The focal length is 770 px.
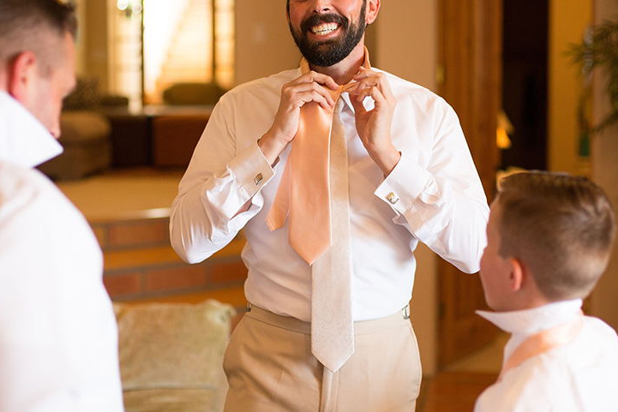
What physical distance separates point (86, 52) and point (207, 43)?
1.67 m

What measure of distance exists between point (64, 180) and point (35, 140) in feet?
21.2

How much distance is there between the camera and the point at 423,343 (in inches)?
175

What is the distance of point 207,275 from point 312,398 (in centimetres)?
318

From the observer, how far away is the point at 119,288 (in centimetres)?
447

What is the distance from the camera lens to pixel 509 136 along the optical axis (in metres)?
7.85

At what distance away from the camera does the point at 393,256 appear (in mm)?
1625

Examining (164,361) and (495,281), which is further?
(164,361)

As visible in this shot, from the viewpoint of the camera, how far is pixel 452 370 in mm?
4585

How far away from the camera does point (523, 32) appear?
7748 millimetres

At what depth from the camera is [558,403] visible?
3.43 feet

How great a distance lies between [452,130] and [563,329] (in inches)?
26.5

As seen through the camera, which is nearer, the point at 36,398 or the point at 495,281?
the point at 36,398

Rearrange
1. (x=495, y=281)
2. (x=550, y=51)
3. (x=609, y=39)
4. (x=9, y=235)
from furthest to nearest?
(x=550, y=51) > (x=609, y=39) > (x=495, y=281) > (x=9, y=235)

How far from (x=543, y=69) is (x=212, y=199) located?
6.89 m

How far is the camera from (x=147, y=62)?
427 inches

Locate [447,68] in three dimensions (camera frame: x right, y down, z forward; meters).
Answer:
(0.80, -0.79, 4.41)

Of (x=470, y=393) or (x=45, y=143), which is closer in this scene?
(x=45, y=143)

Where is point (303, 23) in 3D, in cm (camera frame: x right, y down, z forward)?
(-1, -39, 161)

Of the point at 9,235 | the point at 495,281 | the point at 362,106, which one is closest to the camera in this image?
the point at 9,235

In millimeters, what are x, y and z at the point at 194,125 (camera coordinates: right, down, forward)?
(-1236, -869, 8267)

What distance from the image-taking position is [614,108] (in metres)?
4.07

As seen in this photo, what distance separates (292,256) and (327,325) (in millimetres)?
169
